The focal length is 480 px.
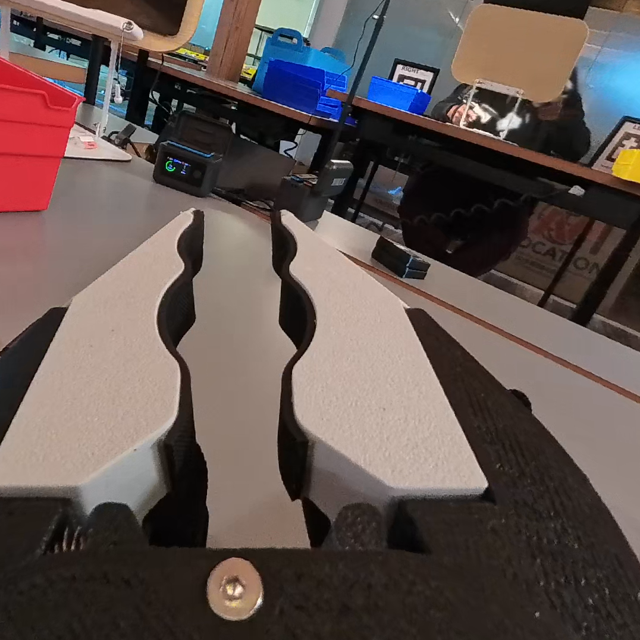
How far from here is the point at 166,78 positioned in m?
2.13

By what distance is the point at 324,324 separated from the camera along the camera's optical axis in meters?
0.09

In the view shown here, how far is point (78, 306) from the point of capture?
0.09 meters

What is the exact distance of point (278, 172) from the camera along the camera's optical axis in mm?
693

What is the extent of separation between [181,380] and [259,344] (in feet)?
0.80

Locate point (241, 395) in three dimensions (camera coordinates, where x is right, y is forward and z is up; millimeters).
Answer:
(-46, 270, -40)

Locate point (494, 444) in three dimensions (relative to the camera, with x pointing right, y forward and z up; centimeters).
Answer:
(2.4, 7.7, -1.7)

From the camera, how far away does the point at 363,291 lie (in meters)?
0.10

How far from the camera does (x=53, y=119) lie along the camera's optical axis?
0.32 meters

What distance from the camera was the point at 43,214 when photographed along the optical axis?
366mm

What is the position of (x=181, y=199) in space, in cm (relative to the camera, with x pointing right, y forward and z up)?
(-16.8, 54.0, 14.6)

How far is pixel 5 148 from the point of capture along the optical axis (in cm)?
30.8

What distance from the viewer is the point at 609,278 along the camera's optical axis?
6.272ft

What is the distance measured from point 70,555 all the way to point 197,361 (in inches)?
9.07
